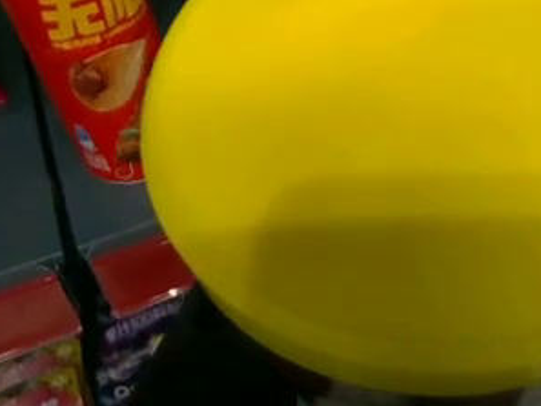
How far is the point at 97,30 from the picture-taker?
30.5 cm

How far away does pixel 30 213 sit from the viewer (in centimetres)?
38.3

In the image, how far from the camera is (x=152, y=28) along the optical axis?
33.5cm

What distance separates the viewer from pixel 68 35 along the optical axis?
0.996 ft

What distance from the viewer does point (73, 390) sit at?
2.305 ft

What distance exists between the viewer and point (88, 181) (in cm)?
39.5

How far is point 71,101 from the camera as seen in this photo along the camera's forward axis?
33.8 centimetres

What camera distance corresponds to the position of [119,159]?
1.221 feet

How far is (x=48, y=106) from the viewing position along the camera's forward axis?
0.442m

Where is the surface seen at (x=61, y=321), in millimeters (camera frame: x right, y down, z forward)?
(-114, 66, 363)
